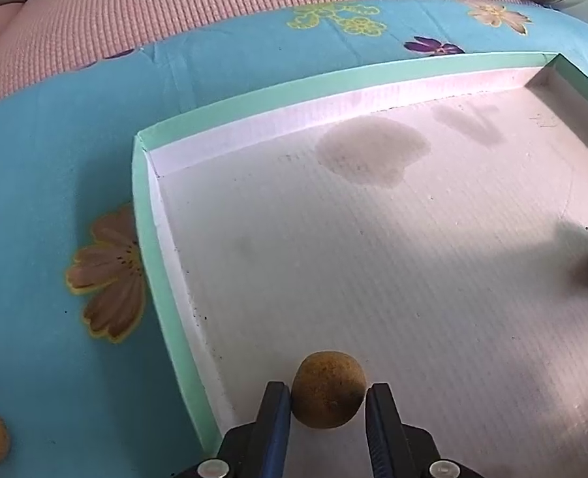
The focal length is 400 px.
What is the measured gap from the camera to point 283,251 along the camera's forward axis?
0.559 ft

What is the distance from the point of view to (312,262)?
16.7 cm

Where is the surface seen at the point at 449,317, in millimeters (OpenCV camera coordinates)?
(63, 31, 152)

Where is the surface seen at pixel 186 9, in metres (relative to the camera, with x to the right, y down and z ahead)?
(-0.108, -0.228, 0.339)

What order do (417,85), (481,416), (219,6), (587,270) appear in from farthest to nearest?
(219,6), (417,85), (587,270), (481,416)

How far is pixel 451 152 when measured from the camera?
0.203 metres

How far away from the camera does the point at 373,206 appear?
183 mm

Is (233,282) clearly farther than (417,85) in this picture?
No

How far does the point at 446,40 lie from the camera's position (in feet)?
0.911

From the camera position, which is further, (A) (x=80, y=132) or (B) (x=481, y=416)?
(A) (x=80, y=132)

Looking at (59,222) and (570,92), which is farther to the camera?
(570,92)

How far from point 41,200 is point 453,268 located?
0.729ft

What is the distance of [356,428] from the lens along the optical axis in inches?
5.10

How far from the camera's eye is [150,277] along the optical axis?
0.133 meters

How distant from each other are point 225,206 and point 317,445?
0.368ft

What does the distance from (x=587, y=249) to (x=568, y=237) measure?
0.013 m

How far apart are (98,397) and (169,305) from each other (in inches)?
2.17

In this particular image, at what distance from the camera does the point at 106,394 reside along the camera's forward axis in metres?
0.140

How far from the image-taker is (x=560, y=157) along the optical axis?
0.205m

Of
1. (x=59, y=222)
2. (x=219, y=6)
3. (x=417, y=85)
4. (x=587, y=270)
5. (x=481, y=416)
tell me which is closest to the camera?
(x=481, y=416)

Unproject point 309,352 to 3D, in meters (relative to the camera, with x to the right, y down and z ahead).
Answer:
(0.006, 0.042, 0.146)

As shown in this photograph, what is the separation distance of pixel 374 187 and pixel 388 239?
3.0 cm

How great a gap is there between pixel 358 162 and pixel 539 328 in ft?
0.385
